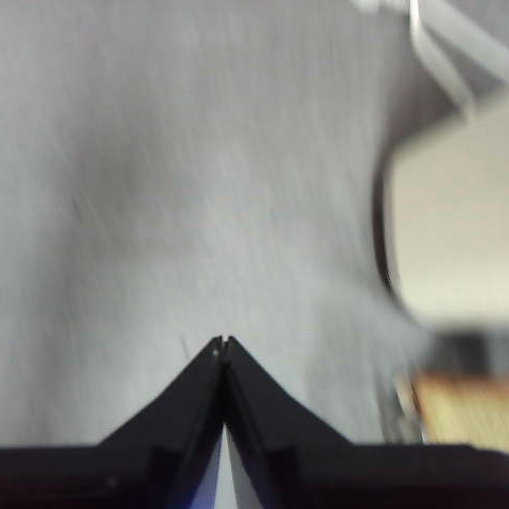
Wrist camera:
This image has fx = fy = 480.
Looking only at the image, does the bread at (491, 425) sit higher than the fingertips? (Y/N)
N.
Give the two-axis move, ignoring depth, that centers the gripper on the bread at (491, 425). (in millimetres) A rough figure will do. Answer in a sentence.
Centering the claw on the bread at (491, 425) means moving it 182 millimeters right and 153 millimeters down.
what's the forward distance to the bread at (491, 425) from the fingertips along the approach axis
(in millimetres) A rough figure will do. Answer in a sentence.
Measured along the approach axis, the fingertips are short of the bread at (491, 425) by 163 millimeters.
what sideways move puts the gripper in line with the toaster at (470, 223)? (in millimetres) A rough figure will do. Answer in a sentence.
Lining my fingers up with the toaster at (470, 223) takes a sideways move of 151 millimeters right.
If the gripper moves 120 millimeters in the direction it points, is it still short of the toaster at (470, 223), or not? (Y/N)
Y
